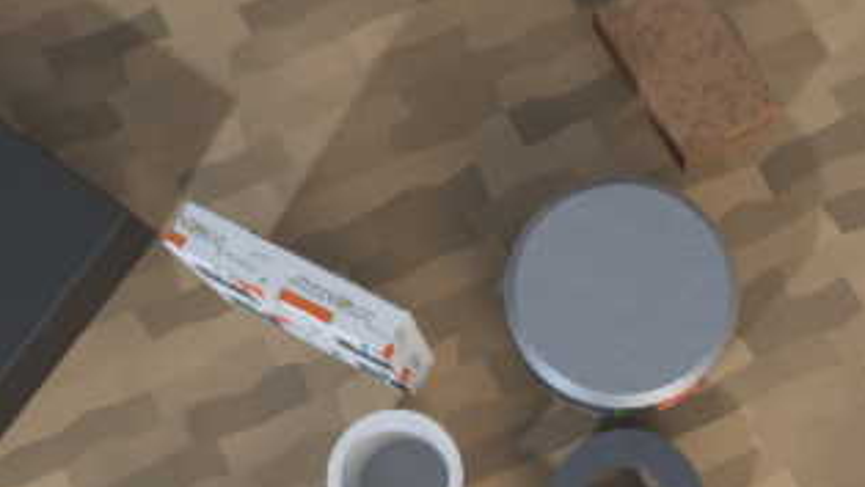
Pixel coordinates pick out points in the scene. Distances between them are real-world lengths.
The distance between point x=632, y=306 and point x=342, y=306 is 115 mm.
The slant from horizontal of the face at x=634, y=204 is 0°.
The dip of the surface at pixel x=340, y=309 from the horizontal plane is 1°.
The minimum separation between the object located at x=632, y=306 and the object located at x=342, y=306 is 30 mm.
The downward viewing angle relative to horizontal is 76°.
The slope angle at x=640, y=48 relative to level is 1°.
